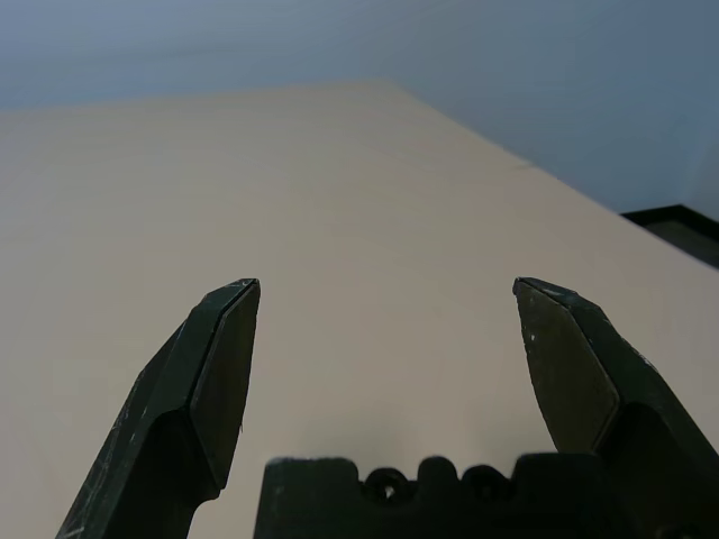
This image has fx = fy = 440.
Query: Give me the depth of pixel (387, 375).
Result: 23 centimeters.
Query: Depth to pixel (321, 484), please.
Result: 6 centimeters.
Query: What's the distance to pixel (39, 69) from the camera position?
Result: Looks like 71 centimeters.
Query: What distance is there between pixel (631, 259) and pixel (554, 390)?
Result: roughly 27 centimeters
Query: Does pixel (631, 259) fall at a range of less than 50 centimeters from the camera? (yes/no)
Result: Yes
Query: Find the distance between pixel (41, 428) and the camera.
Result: Its depth is about 21 centimeters.
